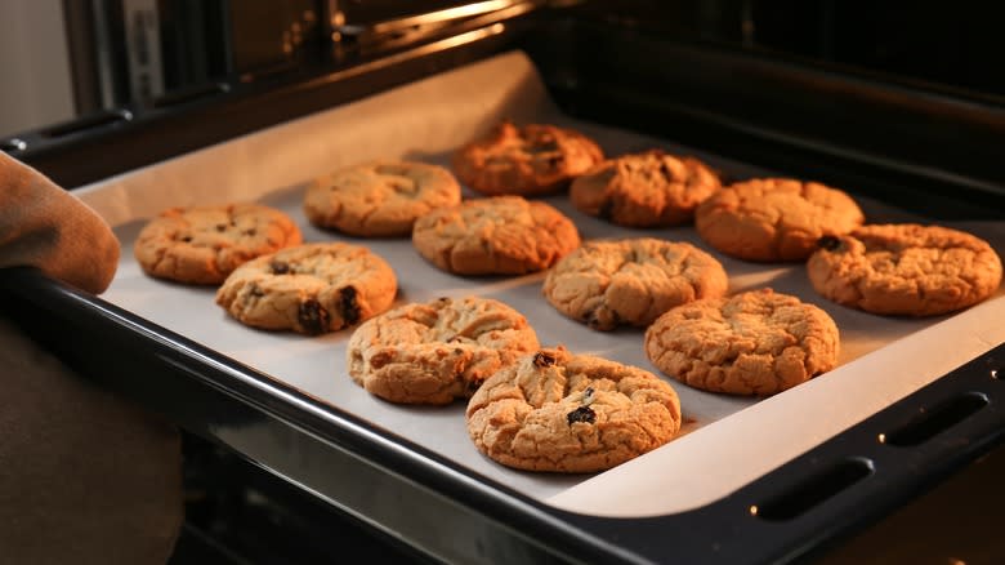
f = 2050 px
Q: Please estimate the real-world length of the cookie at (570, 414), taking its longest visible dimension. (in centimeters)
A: It's 8.3cm long.
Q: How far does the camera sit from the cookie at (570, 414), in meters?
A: Somewhere near 0.800m.
